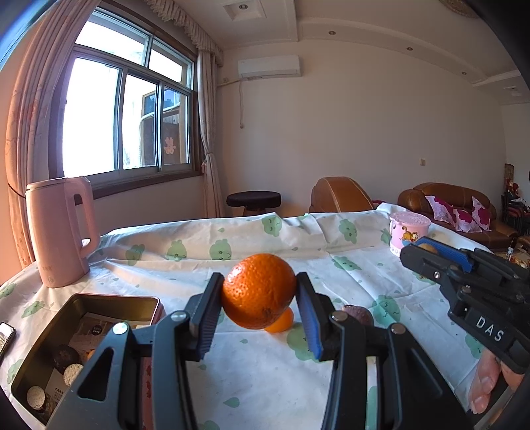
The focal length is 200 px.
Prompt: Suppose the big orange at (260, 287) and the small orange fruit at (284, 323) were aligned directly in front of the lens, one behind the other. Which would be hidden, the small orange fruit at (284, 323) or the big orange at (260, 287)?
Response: the small orange fruit

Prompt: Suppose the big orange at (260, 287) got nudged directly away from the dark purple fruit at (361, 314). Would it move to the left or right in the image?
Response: left

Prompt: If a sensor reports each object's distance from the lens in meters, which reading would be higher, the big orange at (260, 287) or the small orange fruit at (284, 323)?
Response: the small orange fruit

